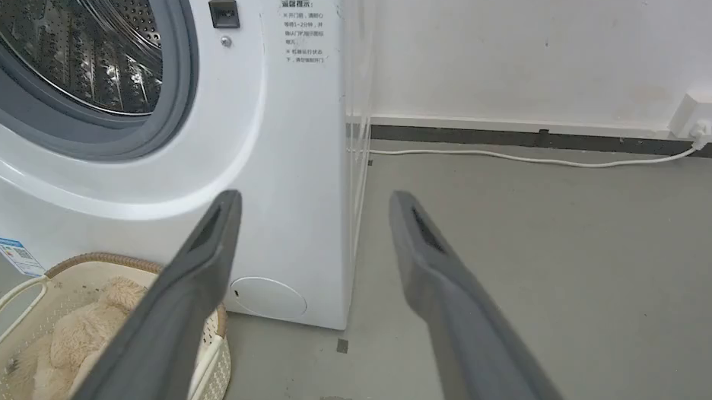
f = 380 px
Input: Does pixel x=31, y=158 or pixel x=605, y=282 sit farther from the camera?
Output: pixel x=605, y=282
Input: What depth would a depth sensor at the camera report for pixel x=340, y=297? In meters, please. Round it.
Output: 0.51 meters
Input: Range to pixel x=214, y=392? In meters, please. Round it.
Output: 0.46 meters
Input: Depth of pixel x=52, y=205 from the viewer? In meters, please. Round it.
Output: 0.45 meters
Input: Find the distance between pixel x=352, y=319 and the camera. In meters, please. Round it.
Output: 0.62 meters
